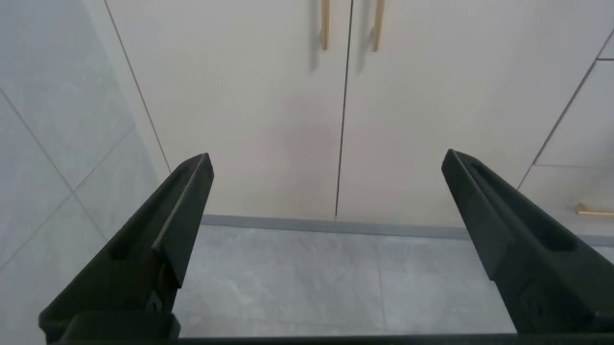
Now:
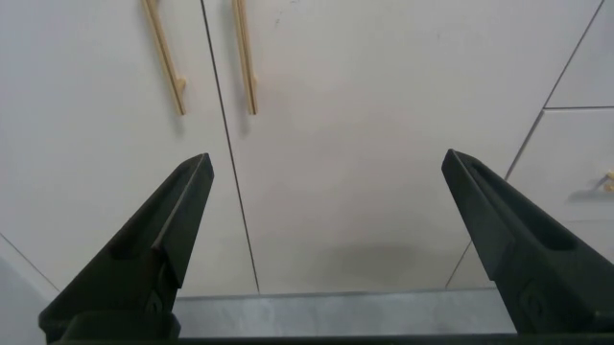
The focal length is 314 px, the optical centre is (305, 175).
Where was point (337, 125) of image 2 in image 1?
[433, 64]
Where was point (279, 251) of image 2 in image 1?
[364, 175]
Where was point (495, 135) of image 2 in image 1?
[548, 80]
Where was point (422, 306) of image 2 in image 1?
[467, 248]
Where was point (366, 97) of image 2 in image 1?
[458, 43]
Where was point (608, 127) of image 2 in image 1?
out of view
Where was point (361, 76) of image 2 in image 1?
[457, 27]
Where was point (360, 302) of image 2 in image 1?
[413, 241]
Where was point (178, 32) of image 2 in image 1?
out of view
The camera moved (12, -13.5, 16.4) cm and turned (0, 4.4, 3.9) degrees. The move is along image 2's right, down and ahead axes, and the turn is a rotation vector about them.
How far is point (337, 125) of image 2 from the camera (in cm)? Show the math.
In image 1: (433, 64)
Lens distortion: small
Corrected for the turn = (433, 64) rotated by (0, -4.4, -3.9) degrees = (398, 60)
Shift in y = 60 - 125 = -65 px
Pixels from centre = 60 - 175 = -115 px
Depth = (focal length * move down - pixels from centre * move ahead) / shift = (314 * (-13.5) - (-115) * 16.4) / (-65) = (-4239 - (-1886)) / (-65) = -2353 / (-65) = 36.2 cm
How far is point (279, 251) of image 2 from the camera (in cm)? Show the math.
In image 1: (364, 175)
Lens distortion: small
Corrected for the turn = (364, 175) rotated by (0, -4.4, -3.9) degrees = (339, 172)
Shift in y = 172 - 251 = -79 px
Pixels from centre = 172 - 175 = -3 px
Depth = (focal length * move down - pixels from centre * move ahead) / shift = (314 * (-13.5) - (-3) * 16.4) / (-79) = (-4239 - (-49.2)) / (-79) = -4189.8 / (-79) = 53.0 cm
